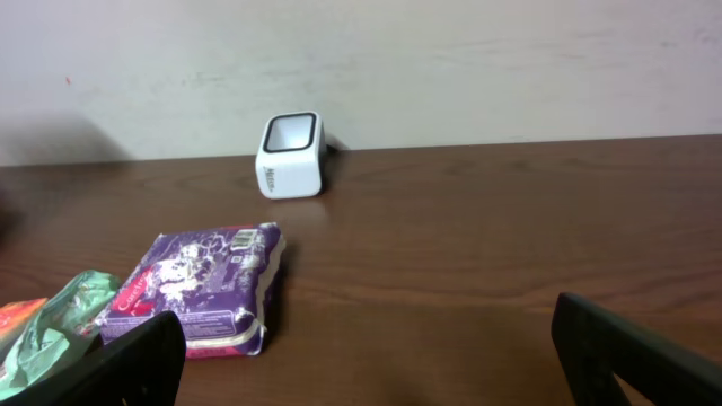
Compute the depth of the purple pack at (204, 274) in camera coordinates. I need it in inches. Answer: 11.8 in.
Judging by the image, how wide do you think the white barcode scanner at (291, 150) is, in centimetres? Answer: Something like 9.0 cm.
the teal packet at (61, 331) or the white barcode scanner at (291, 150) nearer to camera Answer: That's the teal packet.
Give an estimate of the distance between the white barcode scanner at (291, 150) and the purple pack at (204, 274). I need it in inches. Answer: Looks like 9.3 in.
